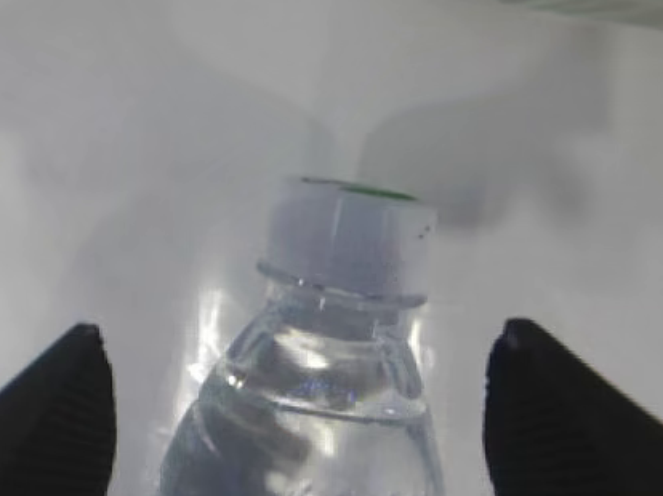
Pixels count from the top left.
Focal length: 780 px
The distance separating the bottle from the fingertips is 56 mm.
